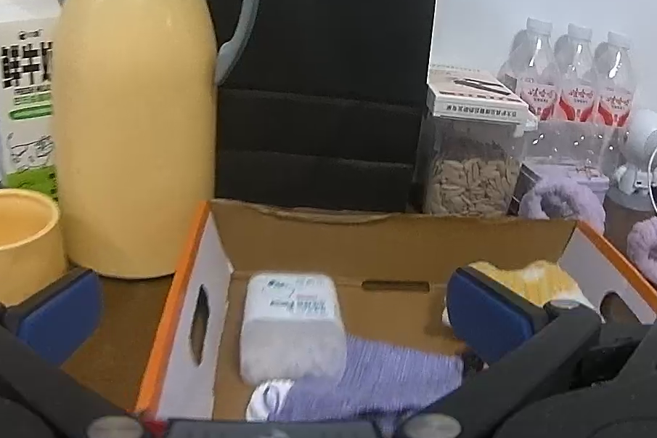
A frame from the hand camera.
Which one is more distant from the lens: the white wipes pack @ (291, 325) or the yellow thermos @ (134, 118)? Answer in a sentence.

When the white wipes pack @ (291, 325) and the yellow thermos @ (134, 118) are compared by camera distance, the farther is the yellow thermos.

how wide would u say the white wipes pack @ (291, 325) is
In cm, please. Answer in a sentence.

The physical width of the white wipes pack @ (291, 325) comes out to 6.4 cm.

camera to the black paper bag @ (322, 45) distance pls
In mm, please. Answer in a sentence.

The black paper bag @ (322, 45) appears at a camera distance of 524 mm.

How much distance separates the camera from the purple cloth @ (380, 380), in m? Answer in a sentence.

The purple cloth @ (380, 380) has a depth from the camera of 0.321 m.

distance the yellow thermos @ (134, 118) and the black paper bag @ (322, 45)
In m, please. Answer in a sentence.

A string stretched from the yellow thermos @ (134, 118) to the black paper bag @ (322, 45) would measure 0.216 m.

